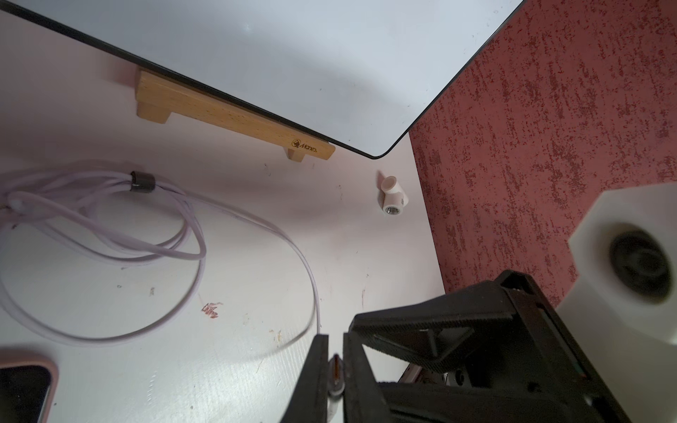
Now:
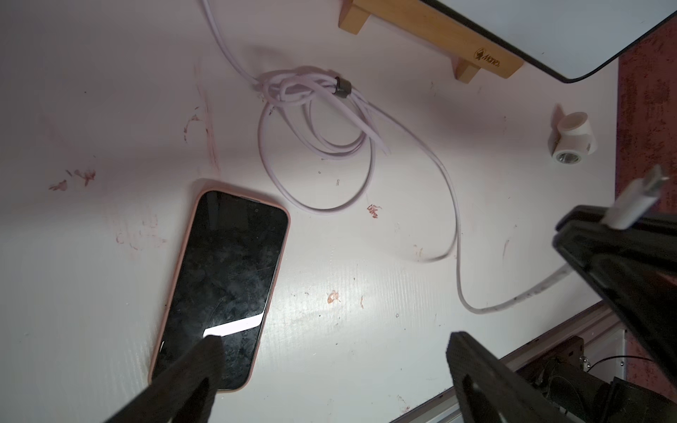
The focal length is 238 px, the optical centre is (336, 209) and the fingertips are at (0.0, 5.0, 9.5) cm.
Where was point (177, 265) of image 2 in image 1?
out of view
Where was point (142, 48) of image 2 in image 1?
out of view
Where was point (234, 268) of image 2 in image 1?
out of view
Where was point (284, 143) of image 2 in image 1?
[50, 260]
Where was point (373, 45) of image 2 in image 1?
[189, 134]
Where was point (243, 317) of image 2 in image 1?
out of view
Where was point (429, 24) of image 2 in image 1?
[237, 121]
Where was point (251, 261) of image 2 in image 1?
out of view
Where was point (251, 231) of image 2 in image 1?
out of view
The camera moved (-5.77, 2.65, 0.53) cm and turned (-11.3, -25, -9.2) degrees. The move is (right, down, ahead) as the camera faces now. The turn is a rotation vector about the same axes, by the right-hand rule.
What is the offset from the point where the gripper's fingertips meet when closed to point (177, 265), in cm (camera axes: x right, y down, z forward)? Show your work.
Same point in image 1: out of view, so can't triangulate
Estimated depth: about 17.8 cm
Right of the camera: about -11.9 cm
Down from the camera: about 3.9 cm
From the fingertips = (right, down, depth) - fingertips = (-11.9, 3.9, 17.8) - (0.0, 5.0, 9.5) = (-11.9, -1.1, 8.3) cm
Between the fingers? no
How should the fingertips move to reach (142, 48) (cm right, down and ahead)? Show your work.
Same point in image 1: out of view, so can't triangulate
Estimated depth: about 17.0 cm
Right of the camera: about -13.9 cm
Down from the camera: about -10.9 cm
From the fingertips = (right, down, depth) - fingertips = (-13.9, -10.9, 17.0) - (0.0, 5.0, 9.5) = (-13.9, -15.9, 7.5) cm
Between the fingers? no
